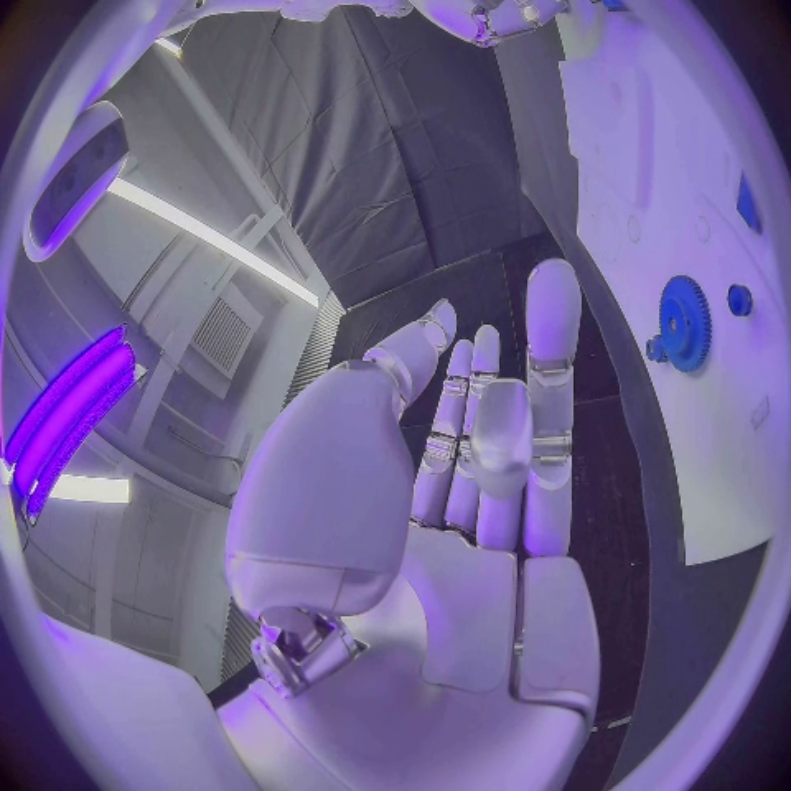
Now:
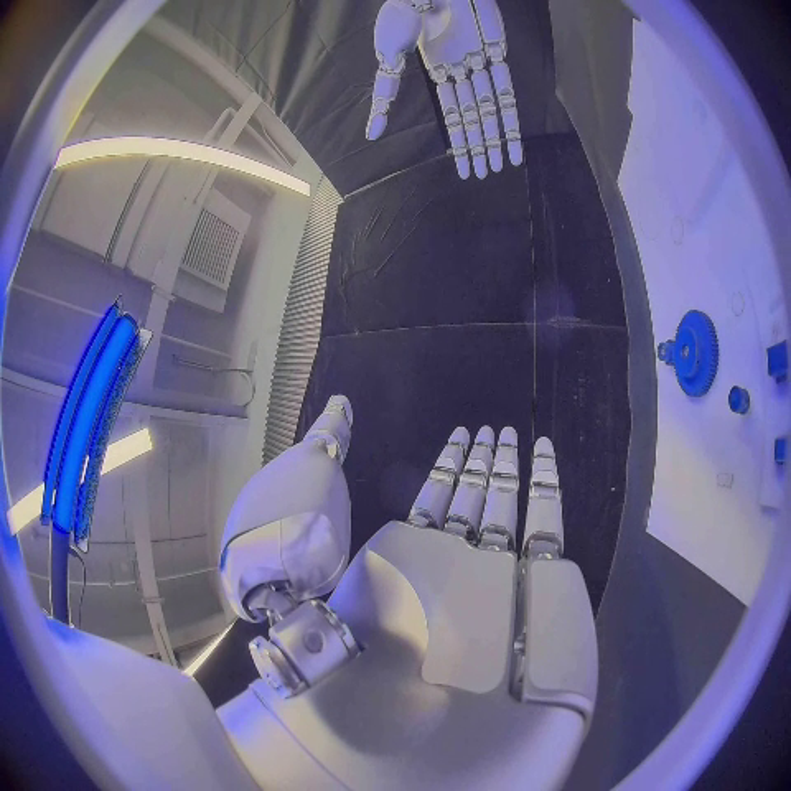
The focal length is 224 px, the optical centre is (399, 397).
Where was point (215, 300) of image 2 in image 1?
[218, 386]
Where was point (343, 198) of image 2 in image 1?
[346, 310]
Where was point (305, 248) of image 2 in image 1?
[307, 353]
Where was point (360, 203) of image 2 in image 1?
[360, 315]
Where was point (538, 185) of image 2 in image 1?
[518, 284]
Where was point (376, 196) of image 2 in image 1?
[374, 310]
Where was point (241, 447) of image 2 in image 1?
[222, 538]
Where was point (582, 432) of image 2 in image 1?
[588, 513]
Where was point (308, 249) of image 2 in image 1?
[310, 355]
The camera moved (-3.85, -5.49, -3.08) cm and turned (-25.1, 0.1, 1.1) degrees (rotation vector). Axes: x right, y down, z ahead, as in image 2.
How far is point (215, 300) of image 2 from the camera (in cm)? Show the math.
In image 1: (218, 386)
Lens distortion: too large to triangulate
Depth ≈ 122.4 cm
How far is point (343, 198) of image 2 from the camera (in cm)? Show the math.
In image 1: (346, 310)
Lens distortion: too large to triangulate
Depth ≈ 115.2 cm
